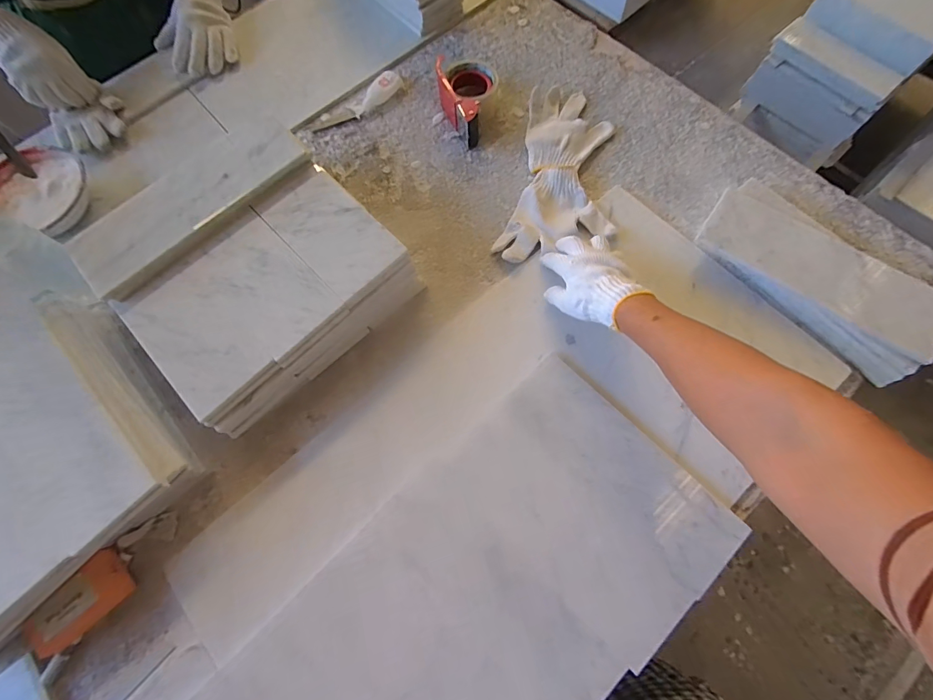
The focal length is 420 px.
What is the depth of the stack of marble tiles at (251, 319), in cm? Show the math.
Endpoints: (166, 381), (378, 220)
Actual size ≈ 34.2 cm
Size in pixels = sqrt((378 - 166)^2 + (381 - 220)^2) = 266 px
Distance = focal length * actual size / size in pixels = 420 * 34.2 / 266 = 54.0 cm
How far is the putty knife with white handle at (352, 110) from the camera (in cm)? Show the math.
Endpoints: (312, 132), (397, 72)
Actual size ≈ 17.2 cm
Size in pixels = sqrt((397 - 312)^2 + (132 - 72)^2) = 104 px
Distance = focal length * actual size / size in pixels = 420 * 17.2 / 104 = 69.5 cm
